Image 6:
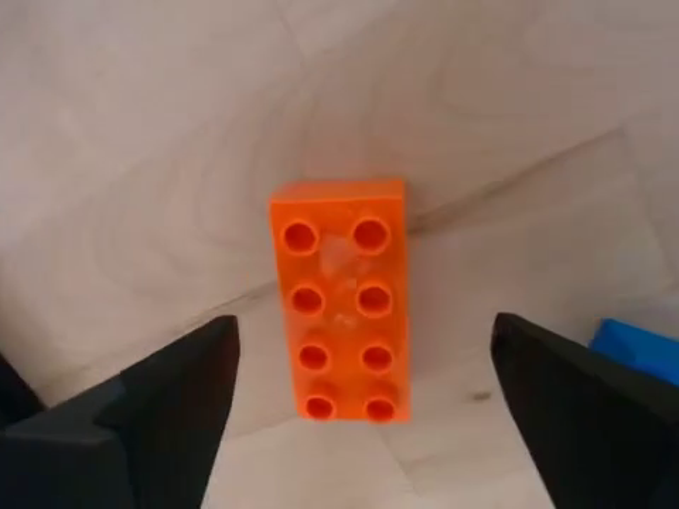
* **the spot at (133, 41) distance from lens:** 12.0 centimetres.
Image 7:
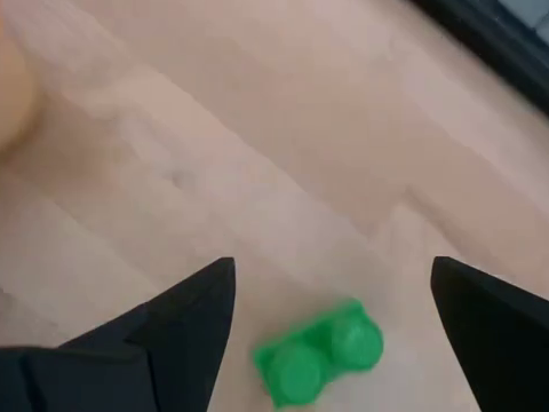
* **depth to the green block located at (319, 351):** 16.8 centimetres.
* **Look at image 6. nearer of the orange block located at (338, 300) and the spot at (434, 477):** The orange block located at (338, 300).
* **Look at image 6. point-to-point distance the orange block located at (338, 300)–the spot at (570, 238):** 6.5 centimetres.
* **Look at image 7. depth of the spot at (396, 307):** 20.3 centimetres.
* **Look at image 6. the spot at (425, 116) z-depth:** 11.8 centimetres.
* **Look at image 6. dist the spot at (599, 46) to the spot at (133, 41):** 11.6 centimetres.
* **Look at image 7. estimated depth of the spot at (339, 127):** 22.0 centimetres.
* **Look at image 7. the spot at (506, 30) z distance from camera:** 23.1 centimetres.
